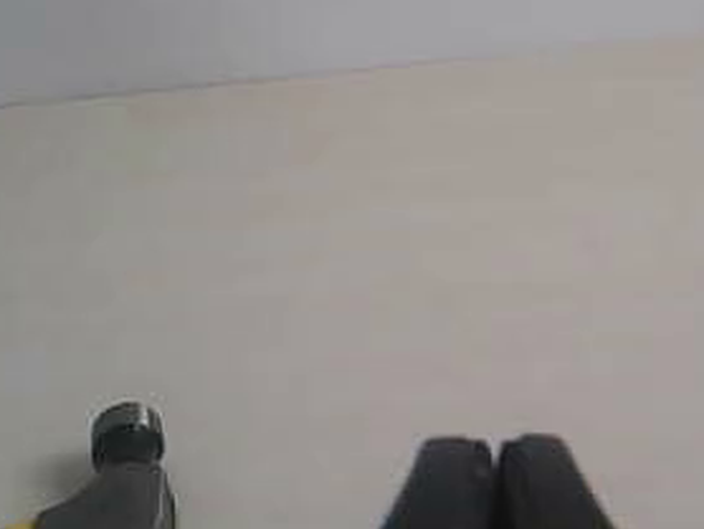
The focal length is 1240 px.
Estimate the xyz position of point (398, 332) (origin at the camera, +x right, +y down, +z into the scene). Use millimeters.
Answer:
(18, 26, 480)

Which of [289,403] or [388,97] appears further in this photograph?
[388,97]

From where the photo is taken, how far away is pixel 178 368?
0.48m

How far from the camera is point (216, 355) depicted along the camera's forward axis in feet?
1.60

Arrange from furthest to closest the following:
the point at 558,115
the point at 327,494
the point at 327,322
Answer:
the point at 558,115
the point at 327,322
the point at 327,494

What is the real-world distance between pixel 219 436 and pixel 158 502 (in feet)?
0.20

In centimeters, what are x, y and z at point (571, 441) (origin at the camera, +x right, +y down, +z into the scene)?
(7.2, 5.9, 41.1)

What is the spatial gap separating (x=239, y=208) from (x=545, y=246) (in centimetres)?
15.0

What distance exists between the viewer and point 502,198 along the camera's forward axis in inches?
21.52

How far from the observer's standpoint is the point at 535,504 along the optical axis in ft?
0.33

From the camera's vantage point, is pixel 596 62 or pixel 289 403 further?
pixel 596 62

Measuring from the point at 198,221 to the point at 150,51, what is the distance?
159 millimetres

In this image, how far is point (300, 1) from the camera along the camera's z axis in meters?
0.67

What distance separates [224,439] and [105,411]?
51 millimetres

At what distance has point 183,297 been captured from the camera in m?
0.53

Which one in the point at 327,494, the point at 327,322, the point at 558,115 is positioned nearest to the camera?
the point at 327,494

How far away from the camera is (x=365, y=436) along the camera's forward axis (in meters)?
0.43

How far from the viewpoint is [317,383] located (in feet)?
1.52

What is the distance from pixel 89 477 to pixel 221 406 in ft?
0.17

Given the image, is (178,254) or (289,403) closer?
(289,403)

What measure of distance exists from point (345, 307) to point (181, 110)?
22.5 cm

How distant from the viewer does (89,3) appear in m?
0.68

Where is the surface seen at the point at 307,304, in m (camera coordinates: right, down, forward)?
(-0.017, 0.016, 0.505)
